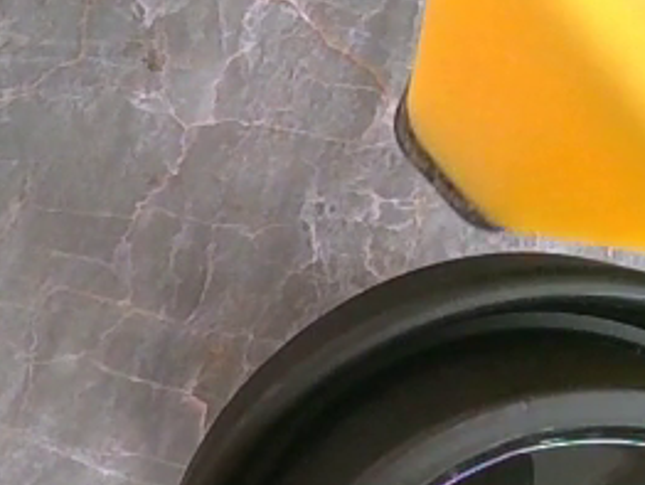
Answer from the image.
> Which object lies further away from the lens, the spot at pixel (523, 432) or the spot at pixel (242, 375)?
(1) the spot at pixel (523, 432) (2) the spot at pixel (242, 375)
(2) the spot at pixel (242, 375)
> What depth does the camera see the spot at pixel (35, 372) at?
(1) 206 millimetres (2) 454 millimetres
(1) 206 millimetres
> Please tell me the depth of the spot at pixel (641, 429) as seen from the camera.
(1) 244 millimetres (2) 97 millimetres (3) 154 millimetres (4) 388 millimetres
(2) 97 millimetres
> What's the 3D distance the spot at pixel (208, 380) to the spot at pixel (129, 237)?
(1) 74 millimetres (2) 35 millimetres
(2) 35 millimetres
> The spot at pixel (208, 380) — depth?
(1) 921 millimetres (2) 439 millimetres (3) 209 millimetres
(3) 209 millimetres
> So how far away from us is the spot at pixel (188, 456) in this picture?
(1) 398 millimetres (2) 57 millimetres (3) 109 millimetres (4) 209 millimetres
(4) 209 millimetres
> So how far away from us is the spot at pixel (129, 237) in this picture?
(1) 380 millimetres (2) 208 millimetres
(2) 208 millimetres
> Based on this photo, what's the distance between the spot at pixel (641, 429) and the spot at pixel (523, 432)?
12 millimetres
